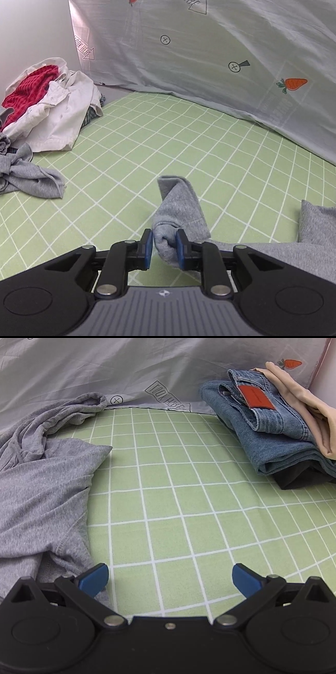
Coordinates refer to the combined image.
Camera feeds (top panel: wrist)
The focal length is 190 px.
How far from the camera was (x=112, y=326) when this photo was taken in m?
0.038

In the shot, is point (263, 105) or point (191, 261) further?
point (263, 105)

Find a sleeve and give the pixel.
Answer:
(179, 207)

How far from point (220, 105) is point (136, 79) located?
0.281 meters

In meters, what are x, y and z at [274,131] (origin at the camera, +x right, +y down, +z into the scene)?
(0.253, -0.092, 0.404)

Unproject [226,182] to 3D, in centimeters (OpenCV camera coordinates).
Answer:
(9.0, 2.1, 28.7)

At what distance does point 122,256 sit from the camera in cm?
8.1

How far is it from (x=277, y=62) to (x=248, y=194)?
295 millimetres

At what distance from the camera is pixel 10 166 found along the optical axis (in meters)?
0.289

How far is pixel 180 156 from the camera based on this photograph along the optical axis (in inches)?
13.01

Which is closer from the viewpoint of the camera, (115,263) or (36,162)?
(115,263)

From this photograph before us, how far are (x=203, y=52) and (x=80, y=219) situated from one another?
43.6cm

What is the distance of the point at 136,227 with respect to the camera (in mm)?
233

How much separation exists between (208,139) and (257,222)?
0.192 meters

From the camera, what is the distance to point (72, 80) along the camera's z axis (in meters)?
0.495

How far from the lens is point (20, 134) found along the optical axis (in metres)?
0.328

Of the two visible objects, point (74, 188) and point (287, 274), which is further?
point (74, 188)

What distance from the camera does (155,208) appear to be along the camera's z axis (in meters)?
0.254
